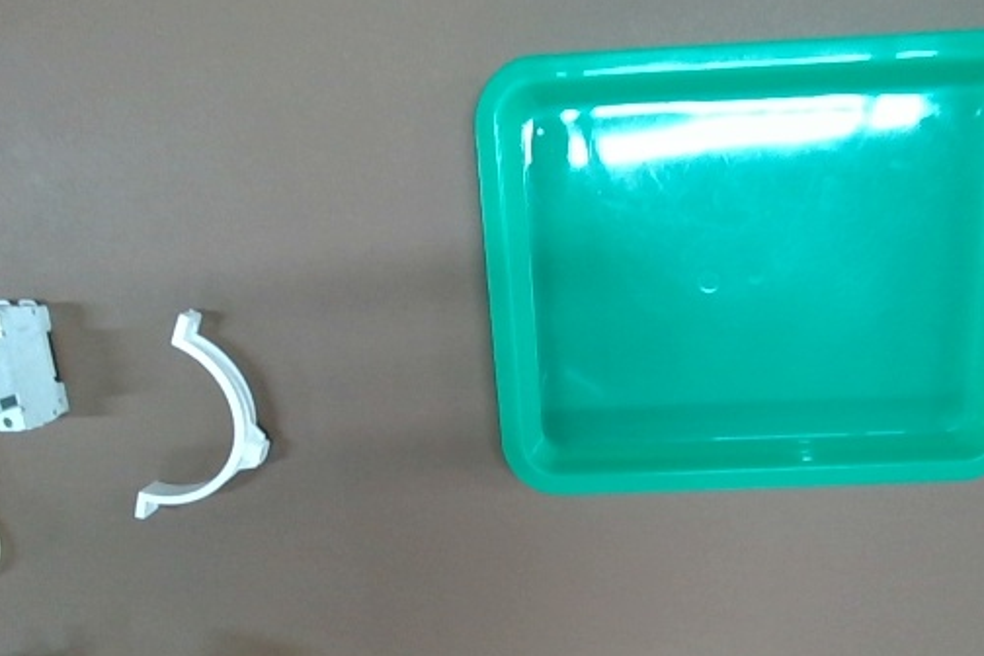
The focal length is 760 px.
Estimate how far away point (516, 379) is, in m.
0.479
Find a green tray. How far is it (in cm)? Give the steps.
Location: (768, 252)
Edge pixels: (768, 44), (793, 485)
Span in pixels = sqrt((793 - 768)^2 + (485 - 44)^2) = 442 px
Actual span ≈ 26.2 cm
Depth = focal length * actual span / span in pixels = 760 * 26.2 / 442 = 45.0 cm
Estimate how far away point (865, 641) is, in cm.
55.6
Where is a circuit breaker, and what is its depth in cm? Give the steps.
Location: (8, 389)
Edge pixels: (11, 303), (11, 430)
Span in pixels = 430 - 303 = 127 px
Actual span ≈ 8.1 cm
Depth = focal length * actual span / span in pixels = 760 * 8.1 / 127 = 48.5 cm
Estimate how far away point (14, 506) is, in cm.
54.4
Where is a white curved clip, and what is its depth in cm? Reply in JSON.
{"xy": [252, 444], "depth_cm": 50.3}
